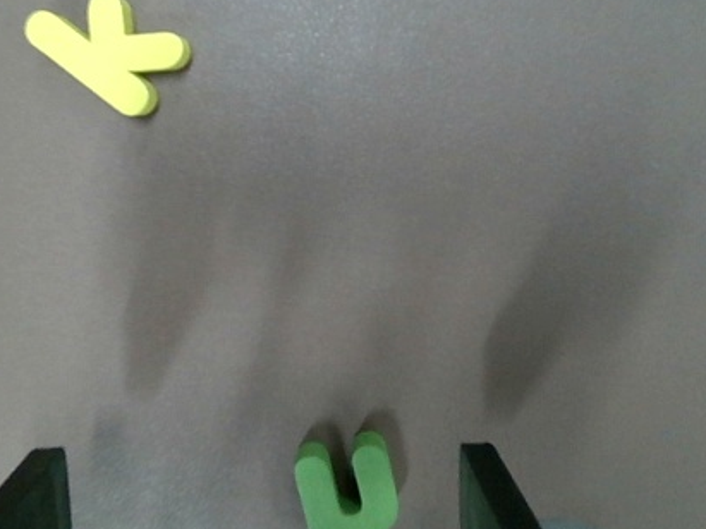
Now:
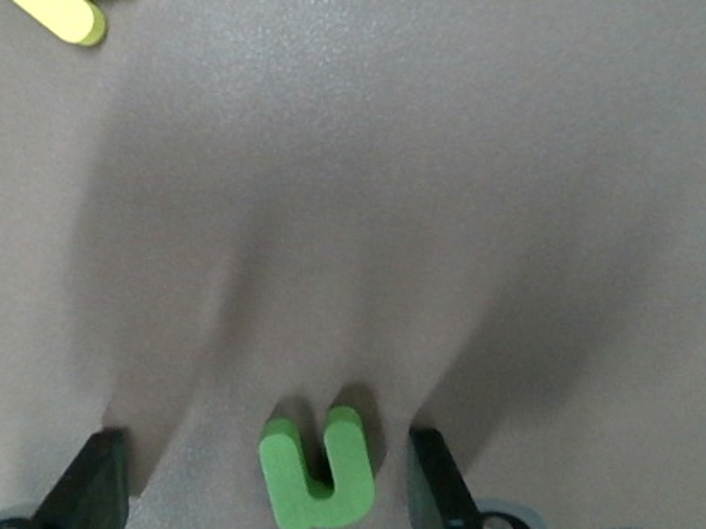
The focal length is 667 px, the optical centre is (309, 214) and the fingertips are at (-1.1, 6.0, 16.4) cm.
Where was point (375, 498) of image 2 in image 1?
[399, 514]
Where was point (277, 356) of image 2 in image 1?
[309, 385]
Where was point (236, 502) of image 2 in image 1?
[273, 517]
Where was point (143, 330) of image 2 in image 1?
[190, 362]
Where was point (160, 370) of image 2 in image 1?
[204, 394]
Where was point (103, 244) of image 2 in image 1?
[154, 285]
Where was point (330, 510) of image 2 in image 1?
[358, 525]
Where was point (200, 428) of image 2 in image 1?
[241, 449]
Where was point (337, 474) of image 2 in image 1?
[364, 492]
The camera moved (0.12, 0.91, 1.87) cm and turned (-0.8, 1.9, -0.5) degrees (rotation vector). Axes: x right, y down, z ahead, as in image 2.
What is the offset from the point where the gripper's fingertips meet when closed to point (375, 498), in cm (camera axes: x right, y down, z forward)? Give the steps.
In image 1: (399, 514)
Lens distortion: small
Corrected for the turn = (399, 514) rotated by (0.8, -1.9, 0.5) degrees = (374, 502)
Disparity in y = 502 - 498 = 4 px, too small to triangulate
Depth by eye: about 15.1 cm
Right of the camera = (x - centre x) * depth / focal length = (375 - 309) * 15.1 / 667 = 1.5 cm
Down from the camera = (y - centre y) * depth / focal length = (498 - 214) * 15.1 / 667 = 6.4 cm
Offset = (right, down, depth) - fingertips = (1.5, 6.4, 15.1) - (-1.1, 6.0, 16.4) = (2.6, 0.4, -1.3) cm
Between the fingers? maybe
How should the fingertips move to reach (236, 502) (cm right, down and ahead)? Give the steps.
In image 1: (273, 517)
Lens distortion: small
Corrected for the turn = (273, 517) rotated by (0.8, -1.9, 0.5) degrees = (248, 506)
Disparity in x = 248 - 236 = 12 px
Pixels from centre = 248 - 309 = -61 px
Depth = (focal length * move right - pixels from centre * move ahead) / disparity = (667 * 0.12 - (-61) * 1.87) / 12 = (80.04 - (-114.07)) / 12 = 194.11 / 12 = 16.2 cm
Right of the camera = (x - centre x) * depth / focal length = (236 - 309) * 16.2 / 667 = -1.8 cm
Down from the camera = (y - centre y) * depth / focal length = (502 - 214) * 16.2 / 667 = 7.0 cm
Offset = (right, down, depth) - fingertips = (-1.8, 7.0, 16.2) - (-1.1, 6.0, 16.4) = (-0.7, 1.0, -0.2) cm
Between the fingers? maybe
